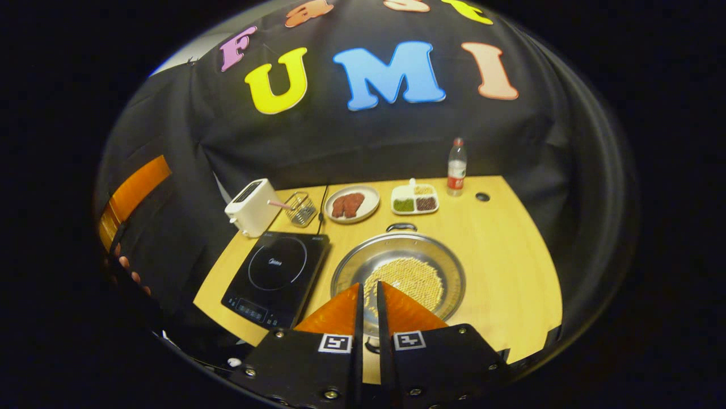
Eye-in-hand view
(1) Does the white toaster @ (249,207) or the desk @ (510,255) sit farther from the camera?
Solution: white toaster
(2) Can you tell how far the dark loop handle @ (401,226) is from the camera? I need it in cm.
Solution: 54.1
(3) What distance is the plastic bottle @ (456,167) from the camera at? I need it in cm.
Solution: 53.2
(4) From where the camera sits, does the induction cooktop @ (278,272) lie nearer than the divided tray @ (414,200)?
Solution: yes
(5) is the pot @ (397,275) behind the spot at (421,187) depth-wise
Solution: no
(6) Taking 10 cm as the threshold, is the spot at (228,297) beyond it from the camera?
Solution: yes
